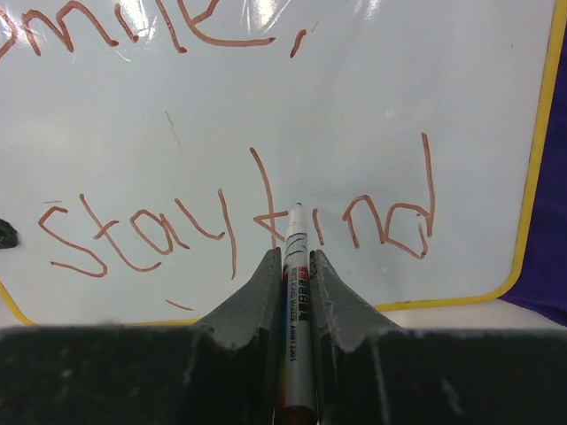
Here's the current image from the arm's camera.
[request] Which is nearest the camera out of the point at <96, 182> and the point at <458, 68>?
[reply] the point at <458, 68>
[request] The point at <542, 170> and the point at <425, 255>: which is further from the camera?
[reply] the point at <542, 170>
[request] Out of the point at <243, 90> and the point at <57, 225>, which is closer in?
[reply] the point at <243, 90>
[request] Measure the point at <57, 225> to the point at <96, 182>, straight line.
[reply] 4.8 cm
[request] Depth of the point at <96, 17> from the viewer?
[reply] 19.9 cm
